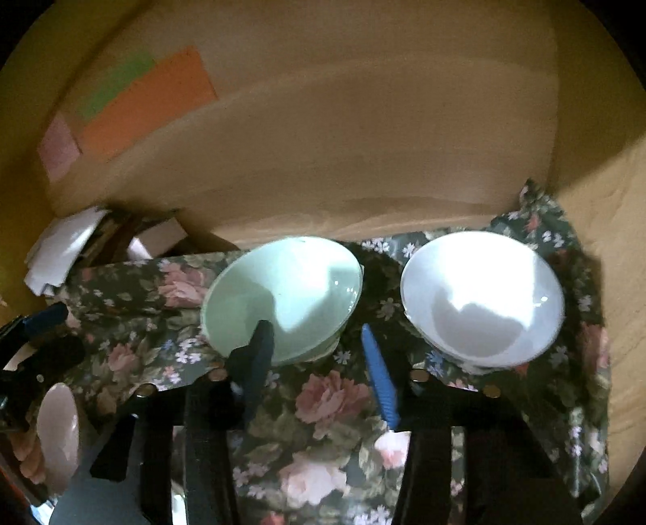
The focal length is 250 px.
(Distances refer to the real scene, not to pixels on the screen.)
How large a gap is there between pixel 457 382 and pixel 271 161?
0.248 m

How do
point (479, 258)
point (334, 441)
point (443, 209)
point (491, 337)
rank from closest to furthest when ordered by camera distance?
point (334, 441) → point (491, 337) → point (479, 258) → point (443, 209)

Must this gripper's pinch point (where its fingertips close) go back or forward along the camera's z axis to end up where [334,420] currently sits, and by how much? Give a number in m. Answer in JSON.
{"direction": "forward", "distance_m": 0.035}

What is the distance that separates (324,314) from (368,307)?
43 millimetres

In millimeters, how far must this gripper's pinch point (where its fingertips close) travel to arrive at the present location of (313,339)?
96

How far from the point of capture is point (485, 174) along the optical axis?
187 mm

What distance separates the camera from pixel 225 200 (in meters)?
0.252

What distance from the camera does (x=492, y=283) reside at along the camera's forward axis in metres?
0.195

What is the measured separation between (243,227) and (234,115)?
0.132 metres

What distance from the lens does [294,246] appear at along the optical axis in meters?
0.260

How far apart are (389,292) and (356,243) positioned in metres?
0.065

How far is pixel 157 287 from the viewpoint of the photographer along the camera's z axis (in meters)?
0.233

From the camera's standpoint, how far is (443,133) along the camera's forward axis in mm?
170

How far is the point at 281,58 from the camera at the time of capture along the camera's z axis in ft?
0.461

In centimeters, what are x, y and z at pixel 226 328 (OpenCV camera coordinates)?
(-8.3, 5.5, 21.2)

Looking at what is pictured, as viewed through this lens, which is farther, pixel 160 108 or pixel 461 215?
pixel 461 215

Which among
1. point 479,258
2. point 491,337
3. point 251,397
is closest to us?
point 251,397

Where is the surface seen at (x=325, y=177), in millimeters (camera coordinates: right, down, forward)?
(8, -84, 222)

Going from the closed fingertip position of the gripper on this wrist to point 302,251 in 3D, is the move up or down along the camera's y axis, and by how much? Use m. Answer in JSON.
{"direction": "up", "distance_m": 0.054}

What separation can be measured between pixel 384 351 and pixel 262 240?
0.748ft

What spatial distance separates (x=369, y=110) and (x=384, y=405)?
0.650ft

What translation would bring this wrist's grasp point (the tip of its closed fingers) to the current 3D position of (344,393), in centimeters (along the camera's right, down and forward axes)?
(2.0, 6.2, 4.8)

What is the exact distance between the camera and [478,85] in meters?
0.127

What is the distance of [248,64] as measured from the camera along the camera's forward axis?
0.474 feet

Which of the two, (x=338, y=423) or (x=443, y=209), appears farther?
(x=443, y=209)

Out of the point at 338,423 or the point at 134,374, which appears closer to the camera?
the point at 338,423

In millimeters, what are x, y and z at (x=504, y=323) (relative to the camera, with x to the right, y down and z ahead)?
(173, 51, 178)
